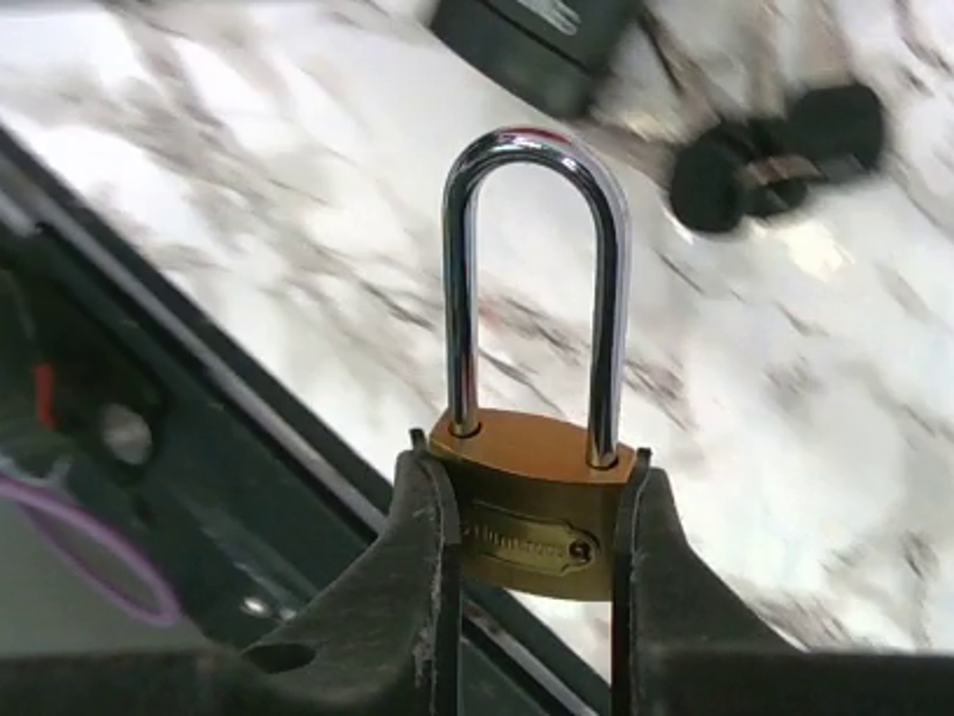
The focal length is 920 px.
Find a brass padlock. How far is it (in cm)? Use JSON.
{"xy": [535, 479], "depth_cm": 12.6}
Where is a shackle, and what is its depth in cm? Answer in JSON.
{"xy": [514, 145], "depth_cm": 10.7}
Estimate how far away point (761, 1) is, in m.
0.241
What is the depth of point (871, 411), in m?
0.260
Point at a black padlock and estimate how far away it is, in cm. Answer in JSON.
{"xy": [539, 5], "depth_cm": 24.2}
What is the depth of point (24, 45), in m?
0.389
